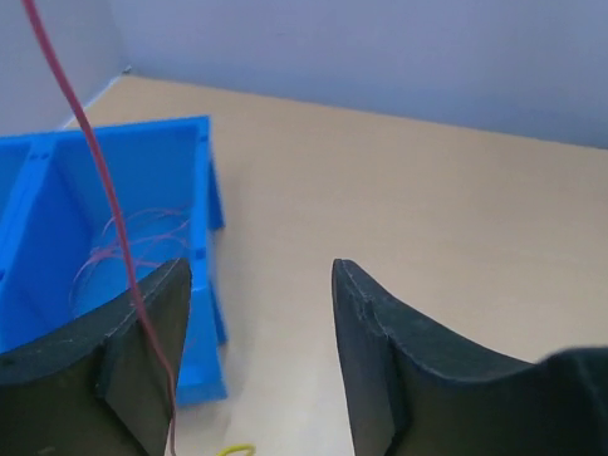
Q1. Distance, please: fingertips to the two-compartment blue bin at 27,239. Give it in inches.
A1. 11

